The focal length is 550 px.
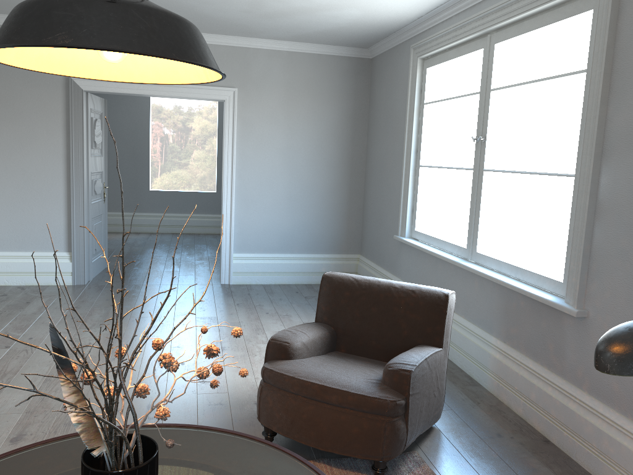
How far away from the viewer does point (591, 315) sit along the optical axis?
2795mm

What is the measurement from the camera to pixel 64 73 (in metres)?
1.38

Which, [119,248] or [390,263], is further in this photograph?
[119,248]

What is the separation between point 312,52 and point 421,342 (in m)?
4.15

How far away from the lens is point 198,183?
12332 millimetres

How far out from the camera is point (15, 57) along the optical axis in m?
1.25

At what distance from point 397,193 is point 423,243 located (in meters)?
0.76

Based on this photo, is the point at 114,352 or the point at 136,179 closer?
the point at 114,352

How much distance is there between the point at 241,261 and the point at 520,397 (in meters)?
3.70

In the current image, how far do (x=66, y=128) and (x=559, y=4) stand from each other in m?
4.77

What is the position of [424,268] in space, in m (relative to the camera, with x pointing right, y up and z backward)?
(0.95, -0.30, -4.81)

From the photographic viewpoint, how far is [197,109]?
476 inches

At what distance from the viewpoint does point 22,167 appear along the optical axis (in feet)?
18.7

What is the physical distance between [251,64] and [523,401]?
14.6 feet

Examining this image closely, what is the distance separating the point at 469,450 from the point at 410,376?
2.36ft

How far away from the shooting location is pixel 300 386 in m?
2.60

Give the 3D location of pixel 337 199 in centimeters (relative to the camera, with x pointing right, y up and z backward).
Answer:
(24, 41, -648)

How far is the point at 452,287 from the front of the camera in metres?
4.29

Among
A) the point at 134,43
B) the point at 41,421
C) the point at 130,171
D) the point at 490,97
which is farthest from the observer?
the point at 130,171

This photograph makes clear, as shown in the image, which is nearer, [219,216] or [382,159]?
[382,159]

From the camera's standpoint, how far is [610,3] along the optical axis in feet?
8.68

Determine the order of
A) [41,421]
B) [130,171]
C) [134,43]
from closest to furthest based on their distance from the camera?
[134,43] → [41,421] → [130,171]

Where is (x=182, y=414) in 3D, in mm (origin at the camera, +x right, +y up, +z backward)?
(-765, -1033, -3134)
